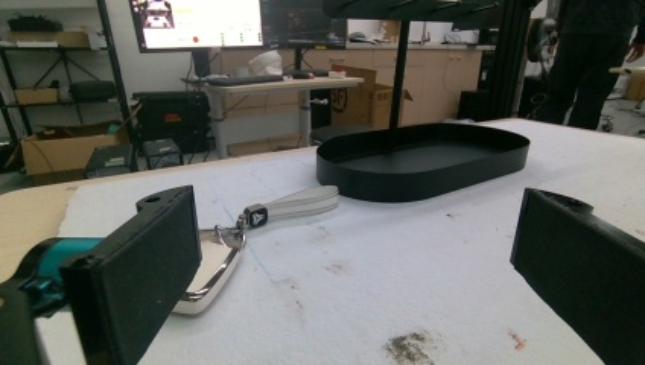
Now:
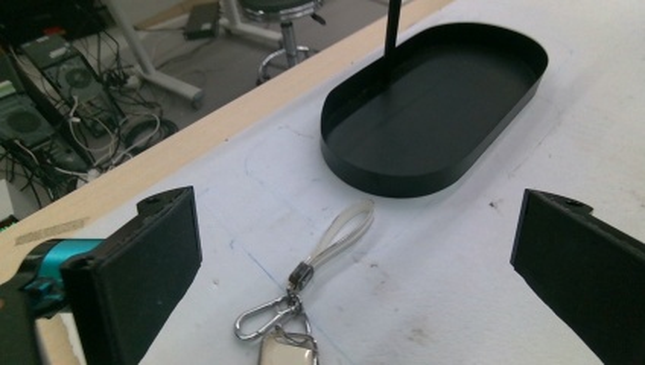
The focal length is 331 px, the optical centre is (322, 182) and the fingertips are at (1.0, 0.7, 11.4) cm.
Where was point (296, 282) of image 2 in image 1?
[248, 212]
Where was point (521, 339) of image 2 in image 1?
[434, 288]
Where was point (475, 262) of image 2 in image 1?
[414, 240]
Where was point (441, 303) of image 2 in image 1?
[369, 256]
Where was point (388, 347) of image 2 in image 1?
[304, 270]
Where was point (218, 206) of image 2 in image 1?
[218, 184]
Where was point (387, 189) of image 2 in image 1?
[357, 191]
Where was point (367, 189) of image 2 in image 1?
[340, 189]
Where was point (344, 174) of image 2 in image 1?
[325, 177]
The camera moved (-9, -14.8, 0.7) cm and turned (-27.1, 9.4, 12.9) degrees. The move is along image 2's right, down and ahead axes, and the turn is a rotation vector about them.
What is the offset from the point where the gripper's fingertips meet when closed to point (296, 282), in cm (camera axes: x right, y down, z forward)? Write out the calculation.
Match in image 1: (248, 212)
Lens distortion: small
Without the rotation = (248, 212) rotated by (27.1, -9.4, -12.9) degrees = (172, 72)
Shift in y = 72 - 282 = -210 px
Pixels from centre = 72 - 182 = -110 px
Depth = (focal length * move down - pixels from centre * move ahead) / shift = (331 * (-14.8) - (-110) * 0.7) / (-210) = (-4898.8 - (-77)) / (-210) = -4821.8 / (-210) = 23.0 cm
Right of the camera = (x - centre x) * depth / focal length = (296 - 322) * 23.0 / 331 = -1.8 cm
Down from the camera = (y - centre y) * depth / focal length = (282 - 182) * 23.0 / 331 = 6.9 cm
From the fingertips = (right, down, depth) - fingertips = (-1.8, 6.9, 23.0) - (1.0, 0.7, 11.4) = (-2.8, 6.2, 11.6) cm
If I closed now, would that point be between the fingertips? no
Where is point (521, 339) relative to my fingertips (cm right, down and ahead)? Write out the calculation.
Match in image 1: (434, 288)
Lens distortion: small
Without the rotation = (434, 288) rotated by (27.1, -9.4, -12.9) degrees = (376, 107)
Shift in y = 107 - 339 = -232 px
Pixels from centre = 107 - 182 = -75 px
Depth = (focal length * move down - pixels from centre * move ahead) / shift = (331 * (-14.8) - (-75) * 0.7) / (-232) = (-4898.8 - (-52.5)) / (-232) = -4846.3 / (-232) = 20.9 cm
Right of the camera ~ 12.7 cm
Down from the camera ~ 10.1 cm
From the fingertips = (right, down, depth) - fingertips = (12.7, 10.1, 20.9) - (1.0, 0.7, 11.4) = (11.7, 9.4, 9.5) cm
If I closed now, would that point be between the fingertips? no
